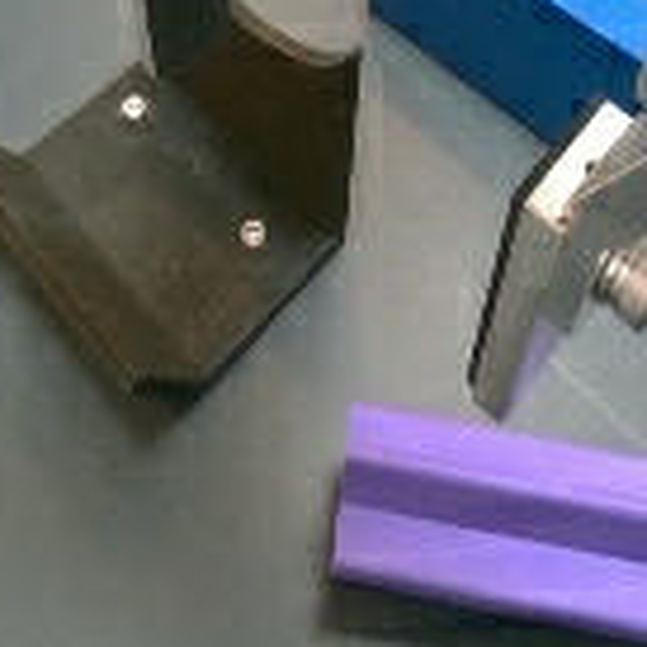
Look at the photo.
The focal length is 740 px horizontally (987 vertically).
If I'm looking through this camera, how far away is pixel [441, 73]? In mm, please. Answer in JSON.
=> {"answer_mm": 352}
Tell me how far into the scene pixel [35, 460] sits, measured from the camera. In mm, please. Answer in JSON.
=> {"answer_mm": 255}
does pixel [356, 583] sit closer to the lens than the fixture at [162, 219] does
Answer in JSON.
=> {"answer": true}
Give the depth of pixel [455, 120] relative to the camera. In mm, please. Answer in JSON.
=> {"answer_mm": 338}
If I'm looking through this camera, how far away is pixel [257, 309]? In mm, please. Answer in JSON.
=> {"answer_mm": 279}
Report the depth value at pixel [106, 616]. In mm, please. Answer in JSON.
=> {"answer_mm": 232}
What's the distance from my viewpoint to pixel [266, 295]? In mm, please. Answer in JSON.
=> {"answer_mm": 282}
